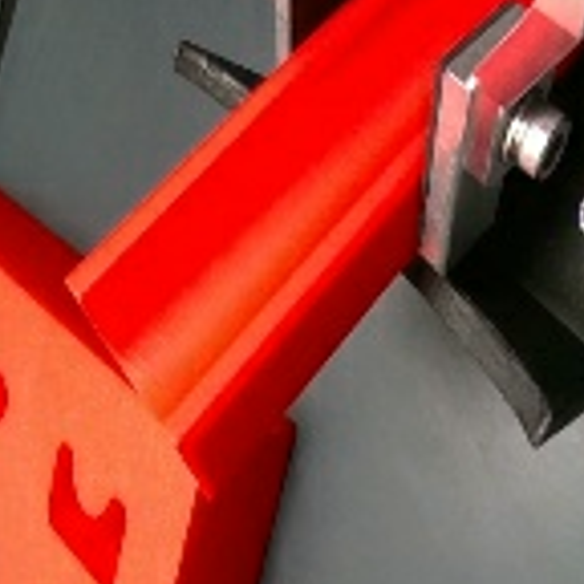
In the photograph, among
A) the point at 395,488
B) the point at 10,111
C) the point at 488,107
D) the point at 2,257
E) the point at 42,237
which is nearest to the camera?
the point at 488,107

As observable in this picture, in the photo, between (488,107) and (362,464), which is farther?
(362,464)

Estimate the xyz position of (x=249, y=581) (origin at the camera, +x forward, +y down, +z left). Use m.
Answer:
(0.248, 0.084, 0.016)

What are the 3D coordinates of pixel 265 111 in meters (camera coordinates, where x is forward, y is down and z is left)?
(0.139, -0.030, 0.005)

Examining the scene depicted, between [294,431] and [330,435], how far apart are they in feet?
0.050

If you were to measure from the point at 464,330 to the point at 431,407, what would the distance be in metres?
0.074

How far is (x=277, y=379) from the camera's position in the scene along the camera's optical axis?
130 millimetres

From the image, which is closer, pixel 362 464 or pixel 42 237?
pixel 362 464

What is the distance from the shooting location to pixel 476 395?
20.0cm

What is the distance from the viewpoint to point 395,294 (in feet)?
0.714

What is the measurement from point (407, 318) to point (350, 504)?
5.5 cm

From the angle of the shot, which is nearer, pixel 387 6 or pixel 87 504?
pixel 387 6

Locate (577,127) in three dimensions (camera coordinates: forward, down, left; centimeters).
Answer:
(17.4, -3.5, -8.1)

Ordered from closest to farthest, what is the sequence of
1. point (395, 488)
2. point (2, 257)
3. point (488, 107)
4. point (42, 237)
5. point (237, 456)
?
point (488, 107)
point (237, 456)
point (395, 488)
point (2, 257)
point (42, 237)

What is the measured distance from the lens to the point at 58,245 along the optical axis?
32.1 centimetres

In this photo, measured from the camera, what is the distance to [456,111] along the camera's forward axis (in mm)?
116

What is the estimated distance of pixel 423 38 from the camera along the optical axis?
5.68 inches

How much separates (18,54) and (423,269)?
291 millimetres

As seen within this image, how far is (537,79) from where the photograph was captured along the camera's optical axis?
11.2 centimetres

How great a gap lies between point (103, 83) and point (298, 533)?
185mm

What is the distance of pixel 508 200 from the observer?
18.6 centimetres

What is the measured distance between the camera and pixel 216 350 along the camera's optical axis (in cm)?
12.0

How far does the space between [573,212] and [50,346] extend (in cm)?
19.1
